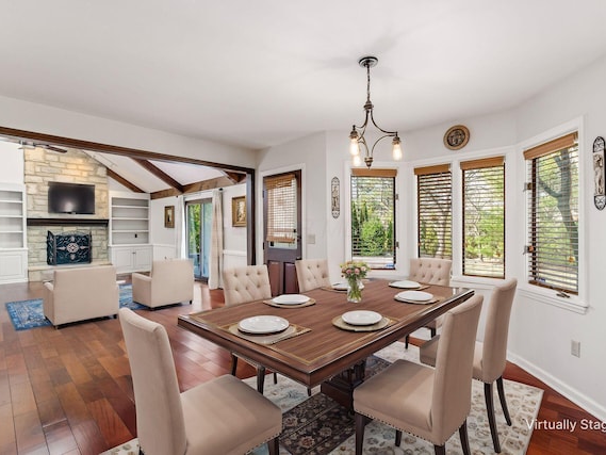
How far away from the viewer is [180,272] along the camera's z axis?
5.48 meters

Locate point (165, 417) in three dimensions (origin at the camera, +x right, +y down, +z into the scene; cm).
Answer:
(-52, 72, 123)

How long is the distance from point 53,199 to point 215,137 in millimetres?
6277

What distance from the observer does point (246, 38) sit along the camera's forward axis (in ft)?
6.98

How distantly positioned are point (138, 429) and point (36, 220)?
8805 millimetres

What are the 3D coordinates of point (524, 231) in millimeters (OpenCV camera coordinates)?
(2222, 44, 3231)

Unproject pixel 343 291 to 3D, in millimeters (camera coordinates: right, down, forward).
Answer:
(352, 556, 2811)

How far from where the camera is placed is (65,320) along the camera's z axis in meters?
4.35

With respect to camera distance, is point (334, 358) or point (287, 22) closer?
point (334, 358)

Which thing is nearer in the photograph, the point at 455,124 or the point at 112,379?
the point at 112,379

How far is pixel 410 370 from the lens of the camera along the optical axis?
1928mm

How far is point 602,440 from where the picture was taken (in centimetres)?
206

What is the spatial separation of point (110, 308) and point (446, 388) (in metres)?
4.77

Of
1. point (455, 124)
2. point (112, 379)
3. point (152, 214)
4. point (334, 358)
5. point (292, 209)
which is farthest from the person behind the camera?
point (152, 214)

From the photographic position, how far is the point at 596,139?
2.35m

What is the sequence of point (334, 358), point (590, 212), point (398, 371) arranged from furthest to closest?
point (590, 212) → point (398, 371) → point (334, 358)

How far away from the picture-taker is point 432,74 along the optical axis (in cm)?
261

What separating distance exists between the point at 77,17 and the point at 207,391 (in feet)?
7.37

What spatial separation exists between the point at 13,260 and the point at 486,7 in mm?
9866

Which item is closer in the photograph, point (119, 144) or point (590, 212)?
point (590, 212)

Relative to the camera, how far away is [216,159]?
4.73 meters

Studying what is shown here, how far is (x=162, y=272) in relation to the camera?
5273mm

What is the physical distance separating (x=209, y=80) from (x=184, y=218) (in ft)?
20.2
